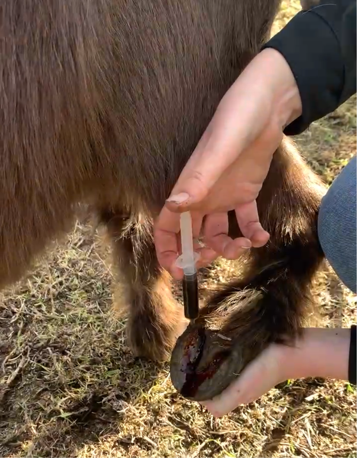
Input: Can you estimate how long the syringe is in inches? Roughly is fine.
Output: 4
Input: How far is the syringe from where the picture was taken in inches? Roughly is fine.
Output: 29
